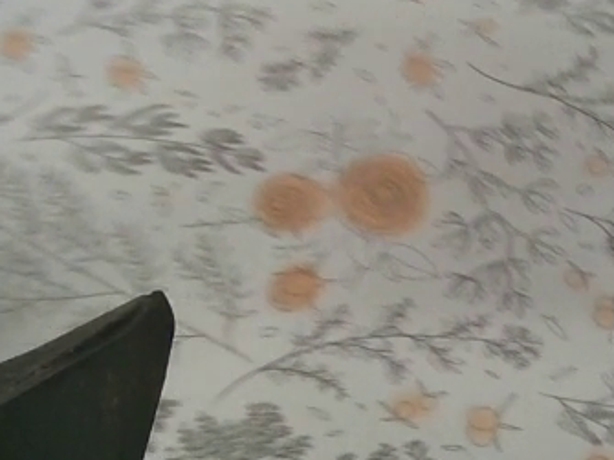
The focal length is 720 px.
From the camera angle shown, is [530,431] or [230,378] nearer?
[530,431]

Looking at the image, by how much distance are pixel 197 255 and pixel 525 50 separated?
17.9 cm

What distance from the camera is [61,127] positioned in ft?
1.130

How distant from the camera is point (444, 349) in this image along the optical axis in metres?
0.286

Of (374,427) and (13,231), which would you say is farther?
(13,231)

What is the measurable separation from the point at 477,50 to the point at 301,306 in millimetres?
149

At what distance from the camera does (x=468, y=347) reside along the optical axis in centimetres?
28.5

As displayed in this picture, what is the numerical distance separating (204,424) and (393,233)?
10.8 centimetres

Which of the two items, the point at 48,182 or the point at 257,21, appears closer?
the point at 48,182

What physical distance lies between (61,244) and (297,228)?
101mm

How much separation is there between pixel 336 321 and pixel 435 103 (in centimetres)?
11.2

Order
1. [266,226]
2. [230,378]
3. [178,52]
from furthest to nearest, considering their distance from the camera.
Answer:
[178,52], [266,226], [230,378]

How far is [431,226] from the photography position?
1.003ft

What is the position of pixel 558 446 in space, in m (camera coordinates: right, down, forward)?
(0.096, 0.083, 0.266)

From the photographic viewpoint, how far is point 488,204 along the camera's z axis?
1.005 ft

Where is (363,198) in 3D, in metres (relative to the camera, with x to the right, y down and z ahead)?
(0.025, -0.014, 0.314)

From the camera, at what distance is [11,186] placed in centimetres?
33.6

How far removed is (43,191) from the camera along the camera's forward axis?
13.10 inches

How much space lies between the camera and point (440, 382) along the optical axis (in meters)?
0.281

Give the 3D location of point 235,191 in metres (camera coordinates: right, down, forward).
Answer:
(-0.030, -0.017, 0.322)

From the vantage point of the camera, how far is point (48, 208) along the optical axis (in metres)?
0.330

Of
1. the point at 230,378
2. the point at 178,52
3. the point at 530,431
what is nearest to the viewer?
the point at 530,431

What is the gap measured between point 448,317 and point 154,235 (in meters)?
0.130
